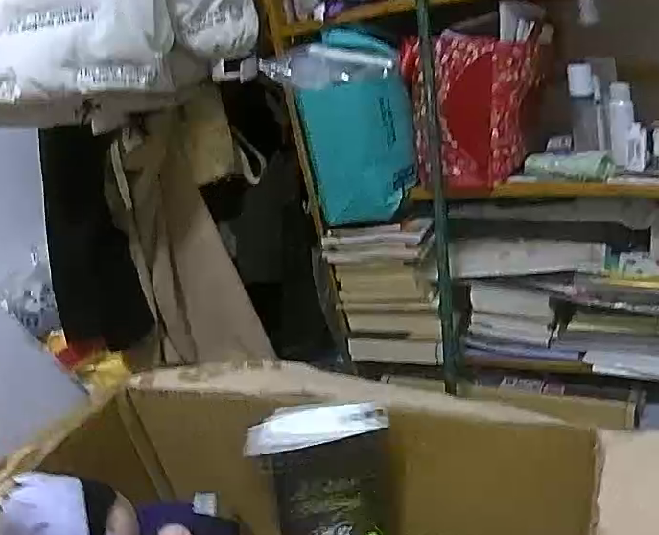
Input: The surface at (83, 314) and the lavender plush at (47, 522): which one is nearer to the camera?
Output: lavender plush at (47, 522)
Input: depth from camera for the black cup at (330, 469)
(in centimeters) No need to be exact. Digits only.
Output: 24
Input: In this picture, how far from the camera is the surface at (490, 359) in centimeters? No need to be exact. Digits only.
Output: 102
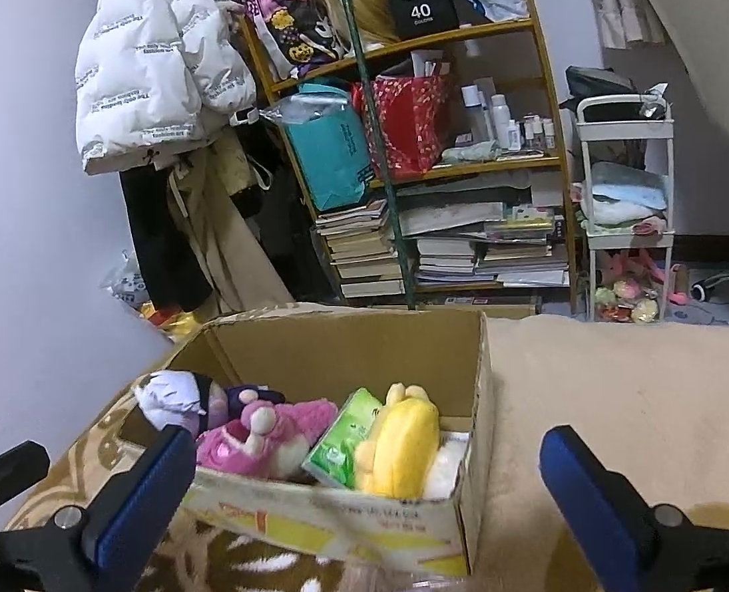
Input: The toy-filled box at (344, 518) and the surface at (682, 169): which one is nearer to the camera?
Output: toy-filled box at (344, 518)
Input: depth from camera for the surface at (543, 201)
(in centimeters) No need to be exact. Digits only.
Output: 96
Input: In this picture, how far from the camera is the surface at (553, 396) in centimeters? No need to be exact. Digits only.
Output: 32
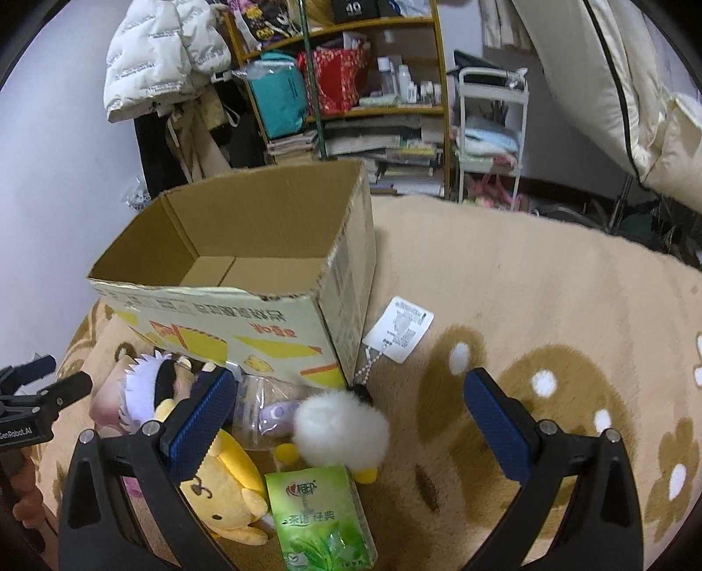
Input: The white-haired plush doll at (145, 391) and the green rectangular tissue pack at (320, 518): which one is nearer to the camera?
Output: green rectangular tissue pack
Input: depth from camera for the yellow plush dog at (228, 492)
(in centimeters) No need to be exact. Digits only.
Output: 12
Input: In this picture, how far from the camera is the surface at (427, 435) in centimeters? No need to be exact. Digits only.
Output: 16
